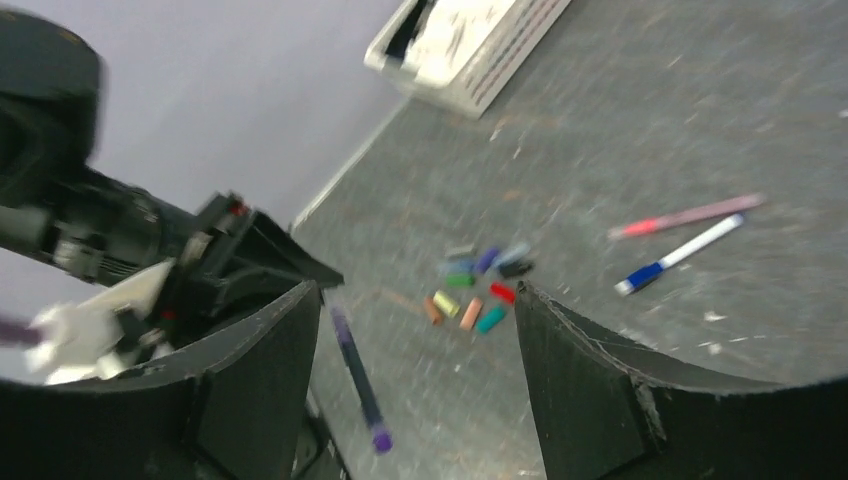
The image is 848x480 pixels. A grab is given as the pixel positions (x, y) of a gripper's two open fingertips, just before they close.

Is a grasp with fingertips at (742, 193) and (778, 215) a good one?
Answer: No

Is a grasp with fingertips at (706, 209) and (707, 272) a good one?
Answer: No

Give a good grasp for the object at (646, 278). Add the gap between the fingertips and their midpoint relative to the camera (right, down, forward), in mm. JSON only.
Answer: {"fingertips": [[665, 243], [692, 269]], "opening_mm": 32, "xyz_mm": [222, 13, 371]}

